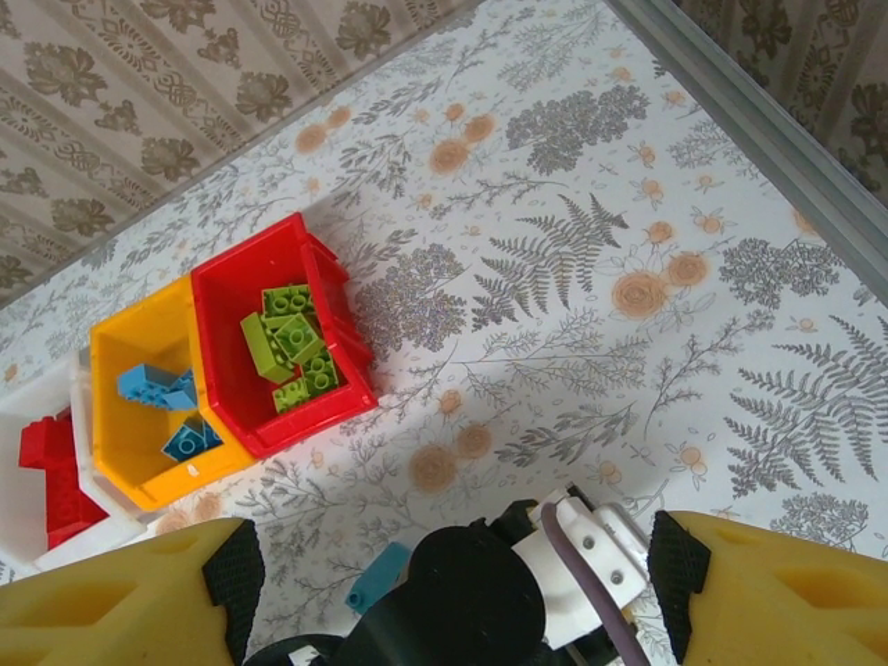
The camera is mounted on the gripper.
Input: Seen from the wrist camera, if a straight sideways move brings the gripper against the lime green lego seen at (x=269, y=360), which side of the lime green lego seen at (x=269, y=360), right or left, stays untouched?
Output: left
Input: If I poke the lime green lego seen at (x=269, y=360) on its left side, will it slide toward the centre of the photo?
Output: yes
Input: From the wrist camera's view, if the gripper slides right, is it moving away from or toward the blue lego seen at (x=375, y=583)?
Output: away from
